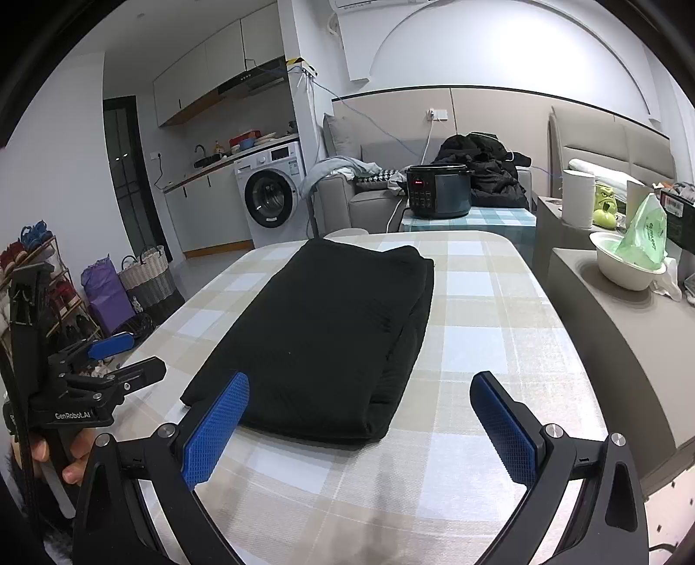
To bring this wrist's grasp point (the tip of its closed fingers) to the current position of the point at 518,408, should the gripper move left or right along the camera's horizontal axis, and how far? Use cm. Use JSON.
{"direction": "right", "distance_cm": 5.7}

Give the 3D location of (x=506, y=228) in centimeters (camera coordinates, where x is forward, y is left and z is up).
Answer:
(85.6, -55.6, 26.1)

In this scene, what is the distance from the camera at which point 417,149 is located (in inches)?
85.62

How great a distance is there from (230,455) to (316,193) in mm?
1874

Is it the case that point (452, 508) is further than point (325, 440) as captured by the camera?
No

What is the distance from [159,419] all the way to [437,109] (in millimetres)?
2858

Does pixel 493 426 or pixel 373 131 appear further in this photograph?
pixel 373 131

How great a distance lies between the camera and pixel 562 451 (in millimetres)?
52

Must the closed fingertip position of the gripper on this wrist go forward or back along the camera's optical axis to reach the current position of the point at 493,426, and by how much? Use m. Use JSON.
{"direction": "back", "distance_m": 0.045}

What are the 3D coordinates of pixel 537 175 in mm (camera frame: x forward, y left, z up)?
(2029, -1835, 1250)

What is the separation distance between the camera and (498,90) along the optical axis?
1.744 meters

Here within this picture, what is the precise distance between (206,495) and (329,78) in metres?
3.115

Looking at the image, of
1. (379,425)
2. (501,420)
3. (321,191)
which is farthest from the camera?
(321,191)

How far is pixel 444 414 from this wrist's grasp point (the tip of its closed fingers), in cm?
12.4

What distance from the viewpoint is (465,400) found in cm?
21.4

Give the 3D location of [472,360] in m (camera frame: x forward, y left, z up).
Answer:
(0.253, -0.120, -0.063)

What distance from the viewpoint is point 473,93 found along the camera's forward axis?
1.850 meters

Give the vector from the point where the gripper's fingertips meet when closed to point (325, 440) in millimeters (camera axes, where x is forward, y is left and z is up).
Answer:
(70, 26, -79)

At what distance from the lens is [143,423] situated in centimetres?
21.8

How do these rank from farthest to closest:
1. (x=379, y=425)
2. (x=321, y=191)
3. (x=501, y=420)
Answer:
1. (x=321, y=191)
2. (x=379, y=425)
3. (x=501, y=420)

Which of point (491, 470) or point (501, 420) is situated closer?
point (501, 420)

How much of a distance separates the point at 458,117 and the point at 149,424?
2.892 metres

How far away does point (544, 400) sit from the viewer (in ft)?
0.596

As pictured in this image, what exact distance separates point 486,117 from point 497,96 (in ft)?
0.937

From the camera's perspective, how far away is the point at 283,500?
15.2 centimetres

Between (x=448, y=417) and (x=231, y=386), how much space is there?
17.7cm

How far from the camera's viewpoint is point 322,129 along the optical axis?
1.951 m
